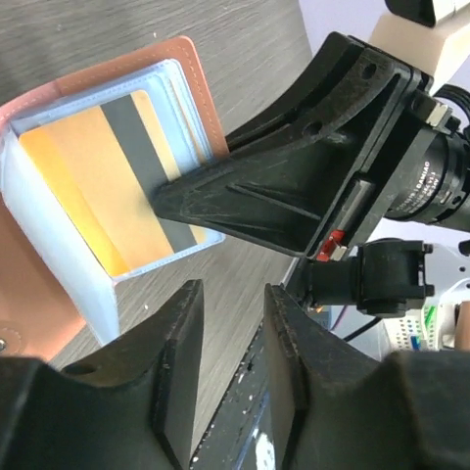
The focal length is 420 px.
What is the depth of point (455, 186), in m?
0.221
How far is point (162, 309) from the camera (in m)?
0.111
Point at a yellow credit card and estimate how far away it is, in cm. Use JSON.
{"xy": [99, 152], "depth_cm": 17.3}
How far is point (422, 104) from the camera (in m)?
0.175
